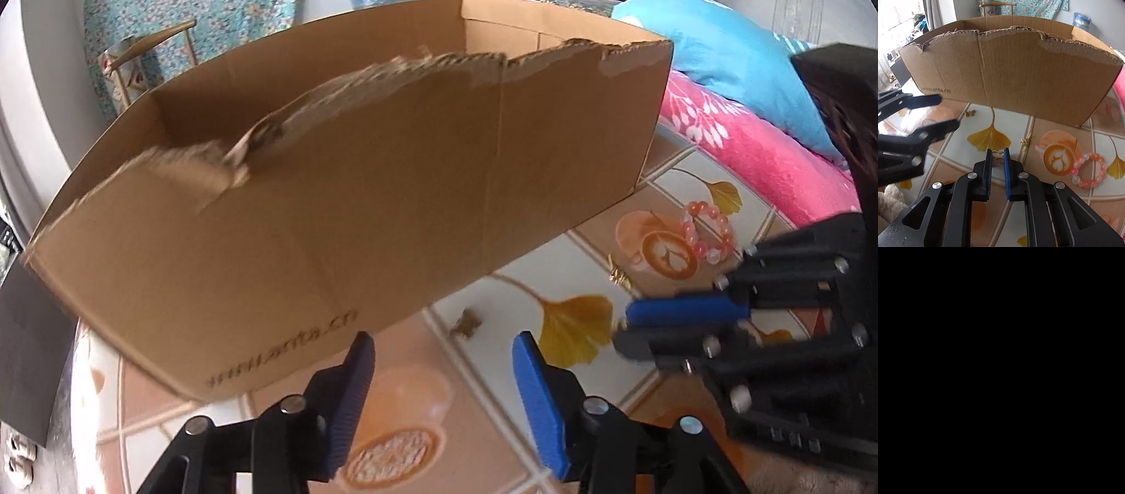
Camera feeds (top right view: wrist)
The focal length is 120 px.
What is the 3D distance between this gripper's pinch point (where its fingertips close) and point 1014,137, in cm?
3.0

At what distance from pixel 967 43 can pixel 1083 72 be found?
0.365ft

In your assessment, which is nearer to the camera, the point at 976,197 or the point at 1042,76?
the point at 976,197

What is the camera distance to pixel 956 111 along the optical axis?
0.558ft

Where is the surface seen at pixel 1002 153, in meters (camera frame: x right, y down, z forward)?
(0.001, 0.034, 0.130)

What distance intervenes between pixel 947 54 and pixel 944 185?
0.129 m

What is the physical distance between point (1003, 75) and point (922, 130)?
9.9cm

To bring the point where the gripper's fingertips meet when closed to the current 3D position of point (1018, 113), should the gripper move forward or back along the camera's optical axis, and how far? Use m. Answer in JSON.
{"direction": "forward", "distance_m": 0.033}

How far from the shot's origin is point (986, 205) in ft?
0.322

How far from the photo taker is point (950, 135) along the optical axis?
0.147m

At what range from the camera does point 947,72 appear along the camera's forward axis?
0.131 m

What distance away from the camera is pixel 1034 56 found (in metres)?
0.086

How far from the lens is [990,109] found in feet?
0.549

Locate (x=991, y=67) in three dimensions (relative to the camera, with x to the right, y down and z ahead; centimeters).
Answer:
(-1.0, -5.8, 11.1)

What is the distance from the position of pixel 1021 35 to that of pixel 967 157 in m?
0.136

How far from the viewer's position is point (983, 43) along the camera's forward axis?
0.088 metres

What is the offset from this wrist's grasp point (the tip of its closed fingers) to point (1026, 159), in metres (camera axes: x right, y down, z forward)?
(0.029, 0.002, -0.003)

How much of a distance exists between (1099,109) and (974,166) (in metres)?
0.221

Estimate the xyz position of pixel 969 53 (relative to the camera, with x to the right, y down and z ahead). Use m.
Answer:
(-0.032, -0.071, 0.100)

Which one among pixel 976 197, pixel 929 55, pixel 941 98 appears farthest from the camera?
pixel 941 98

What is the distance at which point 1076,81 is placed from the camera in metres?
0.090

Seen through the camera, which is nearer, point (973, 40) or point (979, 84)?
point (973, 40)

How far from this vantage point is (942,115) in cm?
16.7

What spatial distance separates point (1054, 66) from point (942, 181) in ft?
0.550

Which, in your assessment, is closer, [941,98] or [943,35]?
[943,35]

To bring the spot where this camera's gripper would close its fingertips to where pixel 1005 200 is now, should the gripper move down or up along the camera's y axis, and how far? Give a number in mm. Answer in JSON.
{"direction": "down", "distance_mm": 41}

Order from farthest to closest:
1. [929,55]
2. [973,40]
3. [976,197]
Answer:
[929,55] > [973,40] > [976,197]
